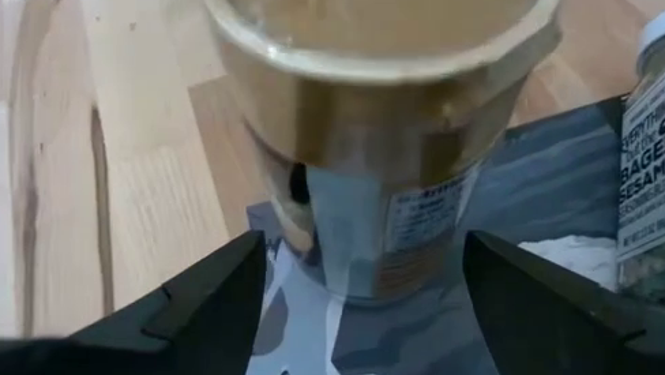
depth of the spot at pixel (105, 304) (cm): 16.9
depth of the spot at pixel (473, 272) (cm): 10.9
depth of the spot at pixel (86, 70) (cm): 22.4
depth of the spot at pixel (643, 254) (cm): 14.0
